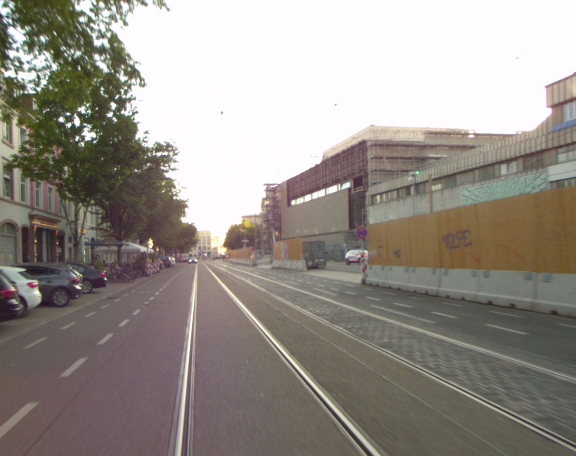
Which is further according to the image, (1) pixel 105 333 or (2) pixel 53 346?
(1) pixel 105 333

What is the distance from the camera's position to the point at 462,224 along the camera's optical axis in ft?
47.4

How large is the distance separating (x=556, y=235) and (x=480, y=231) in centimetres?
247

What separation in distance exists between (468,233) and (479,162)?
128ft

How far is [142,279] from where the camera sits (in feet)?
93.9

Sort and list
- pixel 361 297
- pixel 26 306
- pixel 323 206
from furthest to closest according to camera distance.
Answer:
1. pixel 323 206
2. pixel 361 297
3. pixel 26 306

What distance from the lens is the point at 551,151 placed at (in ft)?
141

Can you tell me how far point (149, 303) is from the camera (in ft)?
45.1

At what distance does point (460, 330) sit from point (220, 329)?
16.8ft

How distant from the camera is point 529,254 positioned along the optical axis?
39.1 ft

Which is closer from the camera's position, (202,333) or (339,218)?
(202,333)

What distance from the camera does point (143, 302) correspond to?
14126mm

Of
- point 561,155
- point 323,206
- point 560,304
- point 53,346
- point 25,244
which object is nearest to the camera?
point 53,346

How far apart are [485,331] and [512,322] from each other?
185 cm

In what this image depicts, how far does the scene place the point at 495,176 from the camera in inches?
1902

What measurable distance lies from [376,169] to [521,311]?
57.7 meters

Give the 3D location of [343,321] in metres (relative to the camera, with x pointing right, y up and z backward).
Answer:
(1.21, -2.32, -10.21)

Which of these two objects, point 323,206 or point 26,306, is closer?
point 26,306

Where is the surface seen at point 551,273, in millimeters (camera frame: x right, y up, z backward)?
(6093, -1177, -11304)

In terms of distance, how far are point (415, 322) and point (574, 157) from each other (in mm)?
37872

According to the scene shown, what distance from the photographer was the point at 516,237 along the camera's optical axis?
12331 mm

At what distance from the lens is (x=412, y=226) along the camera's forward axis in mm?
17324

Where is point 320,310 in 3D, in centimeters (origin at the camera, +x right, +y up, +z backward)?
(83, -247, -1224)
